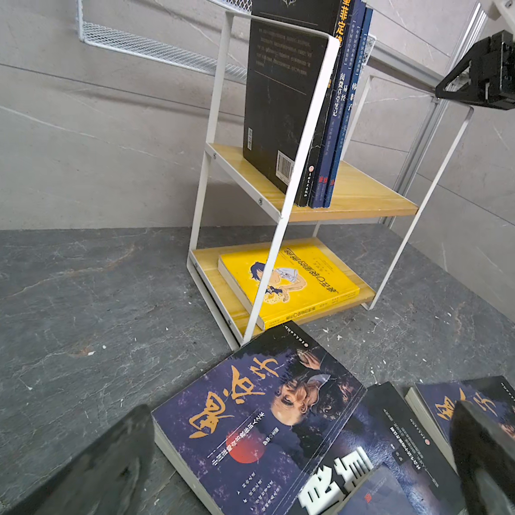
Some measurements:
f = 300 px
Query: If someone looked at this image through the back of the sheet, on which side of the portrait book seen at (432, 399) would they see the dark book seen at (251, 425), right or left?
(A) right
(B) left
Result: A
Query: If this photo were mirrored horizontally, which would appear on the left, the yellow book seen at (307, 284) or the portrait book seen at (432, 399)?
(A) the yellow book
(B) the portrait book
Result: B
